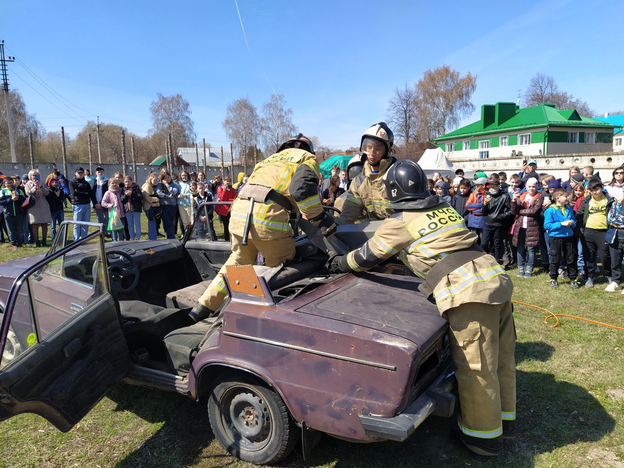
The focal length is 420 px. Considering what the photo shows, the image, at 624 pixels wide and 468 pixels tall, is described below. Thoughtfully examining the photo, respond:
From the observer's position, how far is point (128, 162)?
5534 centimetres

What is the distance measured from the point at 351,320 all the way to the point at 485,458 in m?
1.43

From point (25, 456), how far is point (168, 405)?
1002mm

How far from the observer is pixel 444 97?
153 feet

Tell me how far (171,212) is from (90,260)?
302 inches

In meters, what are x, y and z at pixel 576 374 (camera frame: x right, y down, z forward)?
(2.50, 1.33, 3.96)

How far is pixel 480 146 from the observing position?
1639 inches

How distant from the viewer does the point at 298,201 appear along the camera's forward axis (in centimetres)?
344

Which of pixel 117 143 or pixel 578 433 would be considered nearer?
pixel 578 433

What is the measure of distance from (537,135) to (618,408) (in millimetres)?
38088

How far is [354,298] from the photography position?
2781mm

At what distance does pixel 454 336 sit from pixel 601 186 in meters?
5.49

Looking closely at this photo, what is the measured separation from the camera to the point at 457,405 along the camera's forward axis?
3.28 m

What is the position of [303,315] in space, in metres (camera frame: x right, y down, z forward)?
(-0.05, 0.48, 2.43)

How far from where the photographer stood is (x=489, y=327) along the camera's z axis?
266 cm

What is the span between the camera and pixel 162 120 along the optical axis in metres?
52.5

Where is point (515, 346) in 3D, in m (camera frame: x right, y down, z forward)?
(2.22, 1.22, 4.55)

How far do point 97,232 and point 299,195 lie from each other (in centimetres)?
151

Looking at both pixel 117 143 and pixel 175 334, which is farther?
pixel 117 143

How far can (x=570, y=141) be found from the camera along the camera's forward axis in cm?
3597

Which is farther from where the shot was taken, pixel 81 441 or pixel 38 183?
pixel 38 183

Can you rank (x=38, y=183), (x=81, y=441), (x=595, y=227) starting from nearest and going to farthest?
(x=81, y=441), (x=595, y=227), (x=38, y=183)

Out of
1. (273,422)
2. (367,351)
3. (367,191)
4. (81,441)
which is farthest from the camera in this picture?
(367,191)
